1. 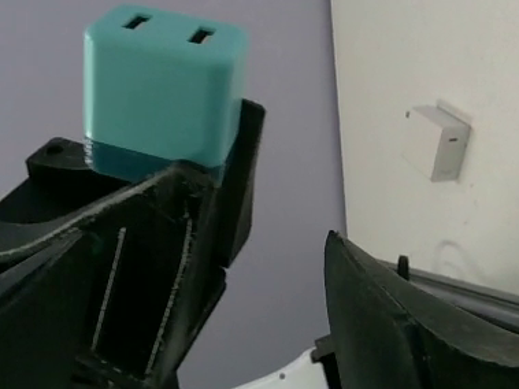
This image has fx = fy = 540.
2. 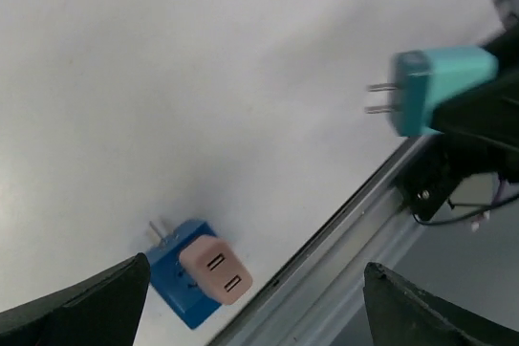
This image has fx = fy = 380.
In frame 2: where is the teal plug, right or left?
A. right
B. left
A.

